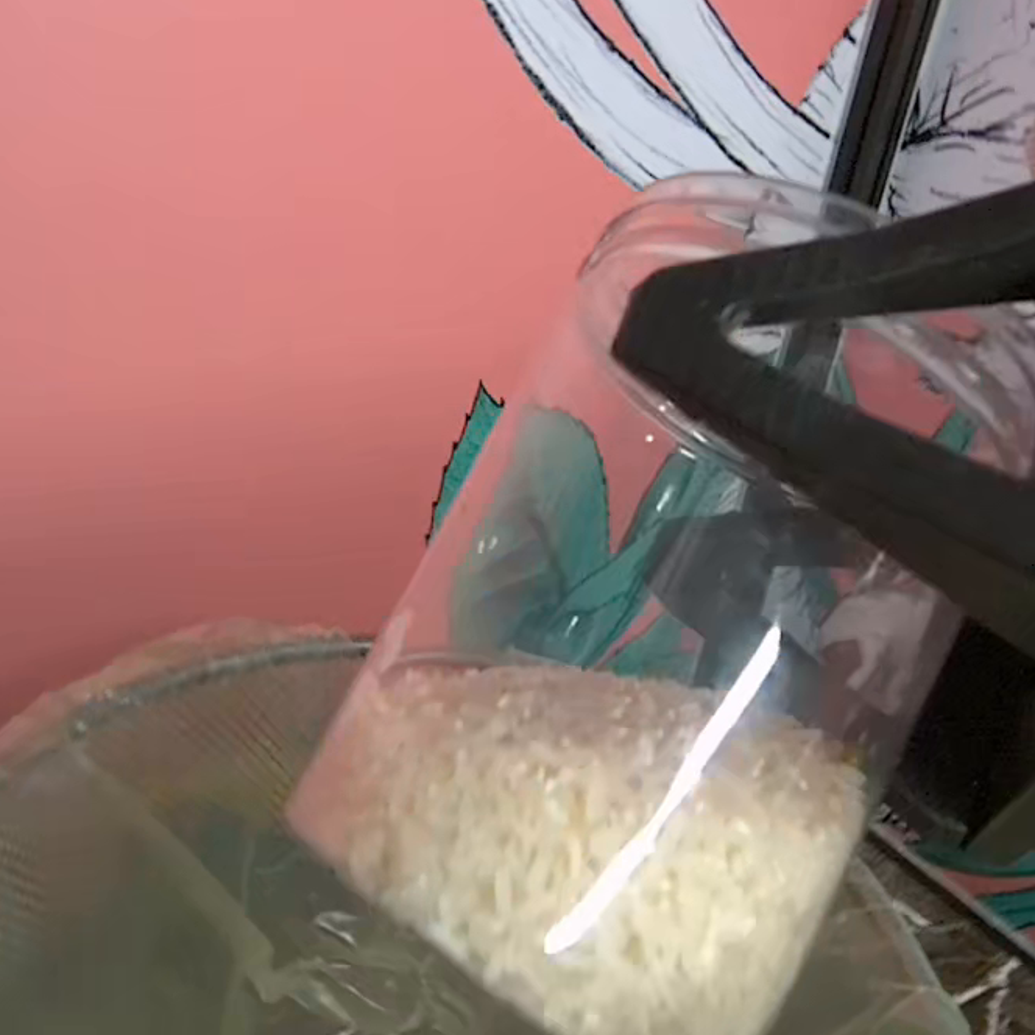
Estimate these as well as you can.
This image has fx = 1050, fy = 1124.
* **the off-white moldy rice at column 494, row 777 size along longest axis:** 0.07 m
* **the off-white moldy rice at column 494, row 777 camera depth:** 0.14 m
